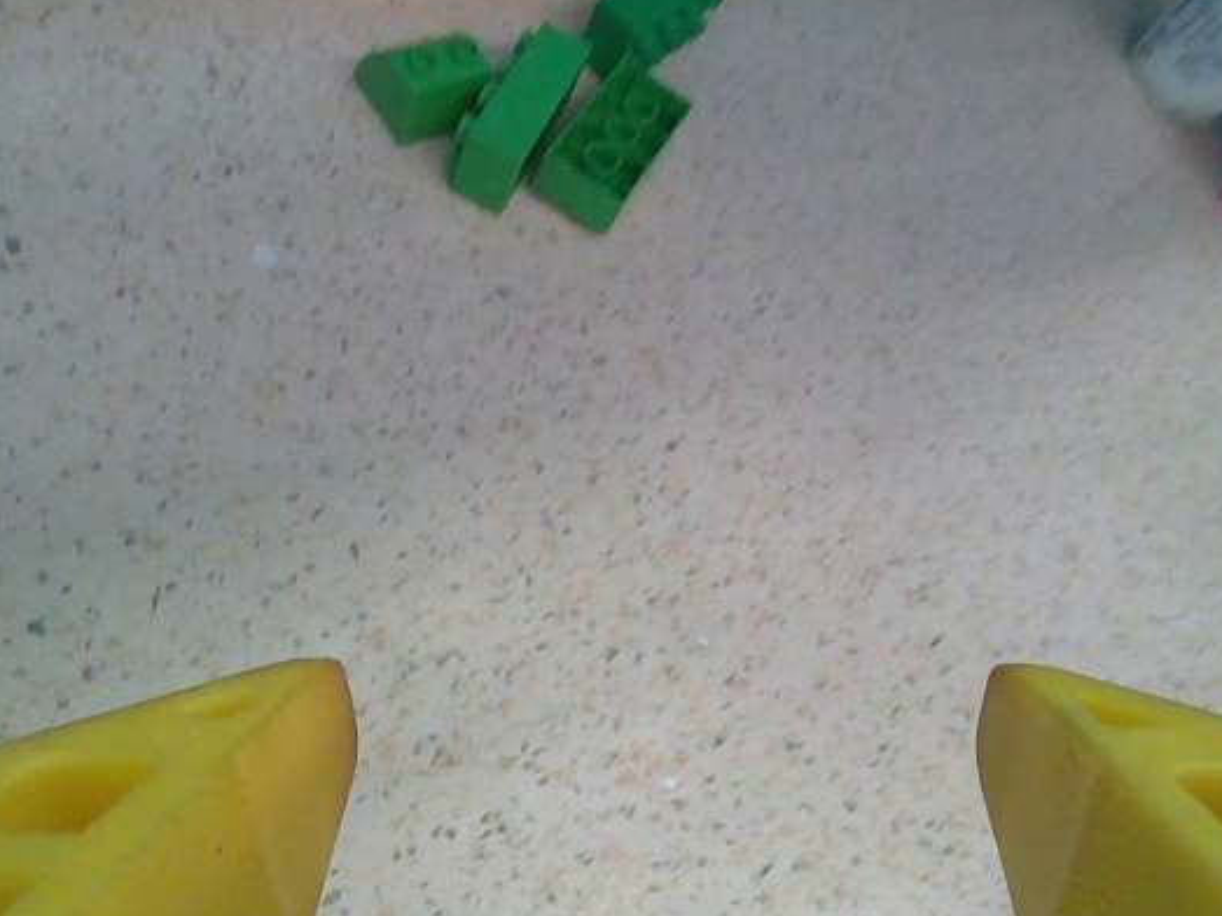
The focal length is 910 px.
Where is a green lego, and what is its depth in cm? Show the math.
Position in the image: (421, 87)
Endpoints: (371, 102), (489, 74)
Span in the image = √((489 − 371)² + (102 − 74)²) = 121 px
True span ≈ 4.1 cm
Depth = focal length × true span ÷ span in the image = 910 × 4.1 ÷ 121 = 30.8 cm
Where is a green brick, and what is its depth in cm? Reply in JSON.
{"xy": [498, 136], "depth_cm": 28.6}
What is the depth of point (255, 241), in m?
0.273
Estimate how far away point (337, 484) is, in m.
0.251
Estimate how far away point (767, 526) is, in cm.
29.8
